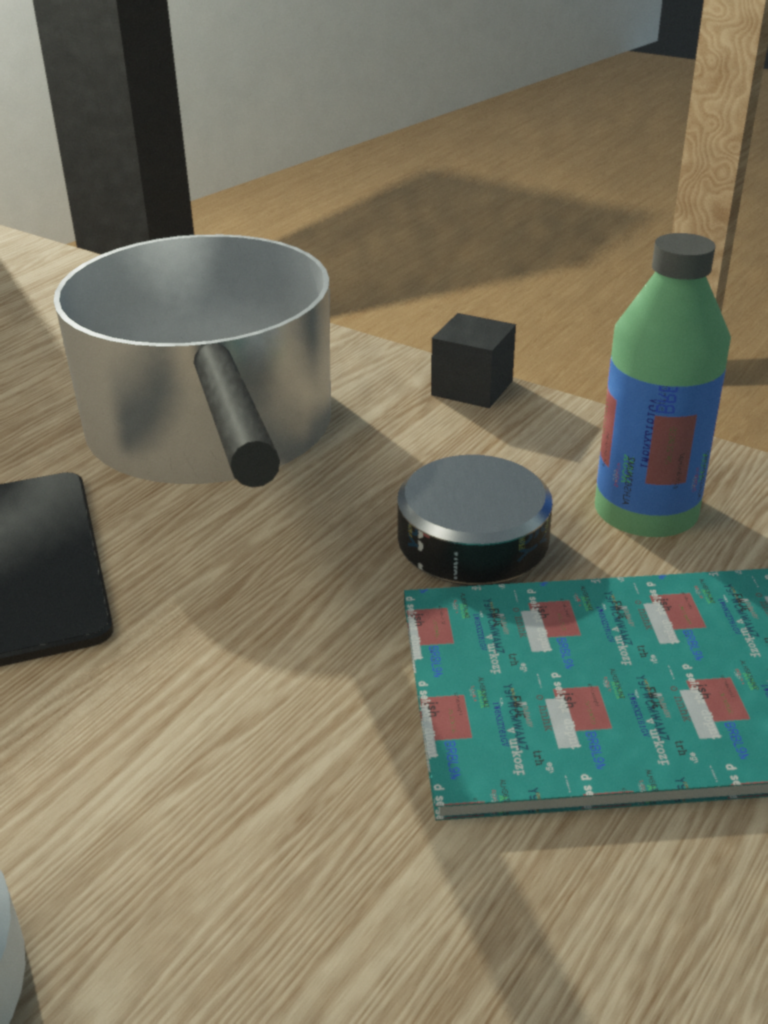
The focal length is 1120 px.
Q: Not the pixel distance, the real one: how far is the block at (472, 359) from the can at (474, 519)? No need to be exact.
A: 19 cm
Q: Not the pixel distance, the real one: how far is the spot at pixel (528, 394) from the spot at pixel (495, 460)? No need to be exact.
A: 15 cm
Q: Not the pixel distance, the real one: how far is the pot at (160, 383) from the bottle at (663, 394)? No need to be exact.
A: 28 cm
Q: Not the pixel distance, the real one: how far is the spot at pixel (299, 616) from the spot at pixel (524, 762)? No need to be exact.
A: 15 cm
